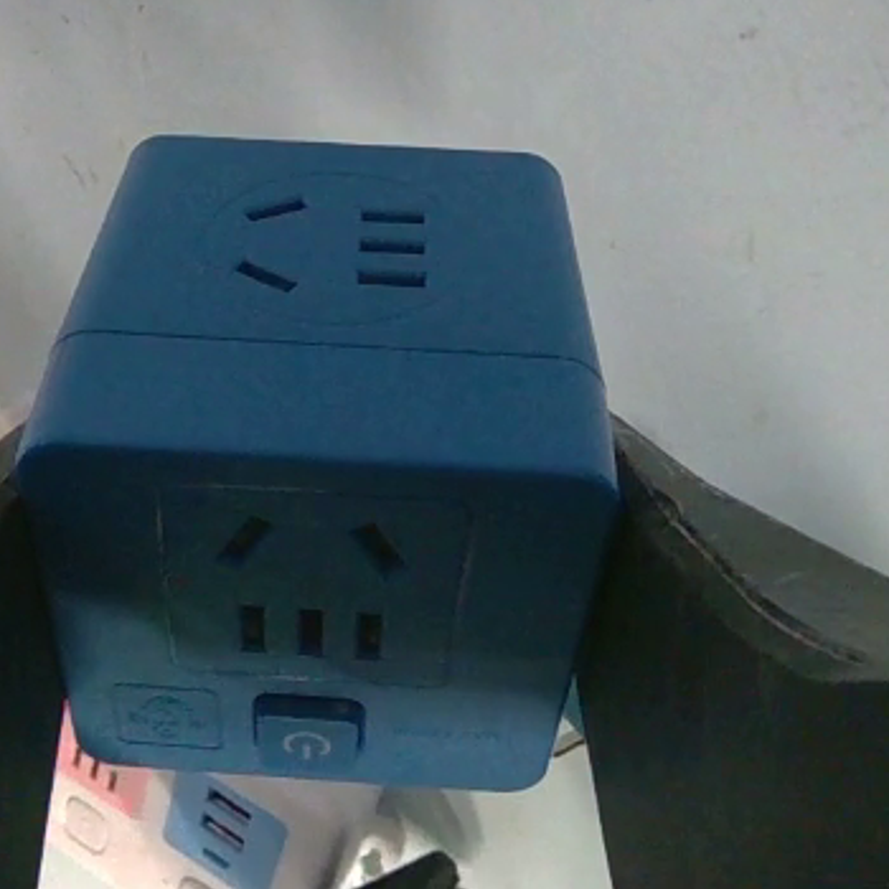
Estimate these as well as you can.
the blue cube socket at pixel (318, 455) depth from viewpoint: 4.1 in
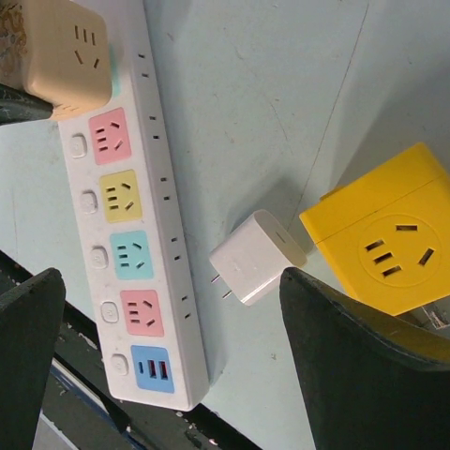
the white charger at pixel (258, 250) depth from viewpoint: 9.2 in
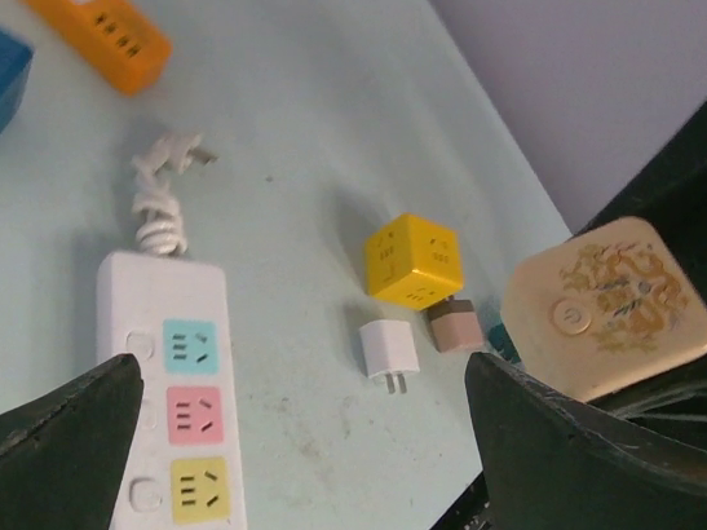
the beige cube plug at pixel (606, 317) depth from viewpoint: 7.9 in
